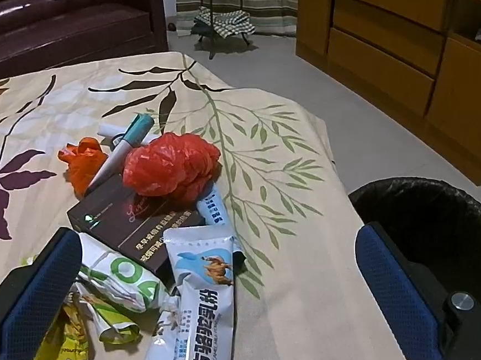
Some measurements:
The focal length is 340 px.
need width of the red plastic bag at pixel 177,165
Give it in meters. 0.045
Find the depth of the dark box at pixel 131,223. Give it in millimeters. 221
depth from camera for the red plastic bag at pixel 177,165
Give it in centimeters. 22.5
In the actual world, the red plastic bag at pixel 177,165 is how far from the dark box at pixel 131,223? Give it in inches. 2.0
